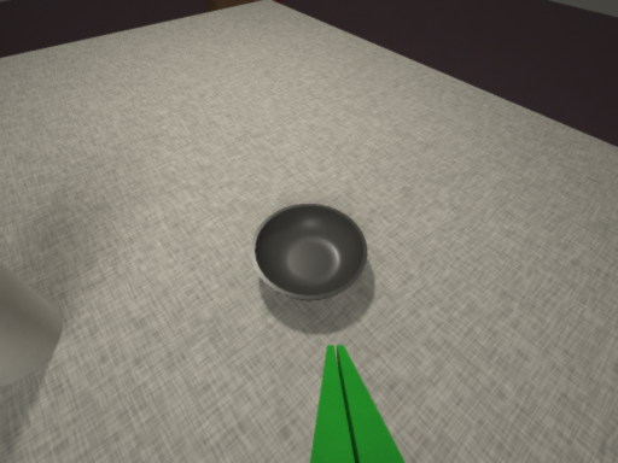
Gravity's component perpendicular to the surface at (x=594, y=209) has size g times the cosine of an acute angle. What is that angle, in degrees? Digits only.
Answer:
0
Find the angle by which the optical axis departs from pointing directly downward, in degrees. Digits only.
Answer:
38
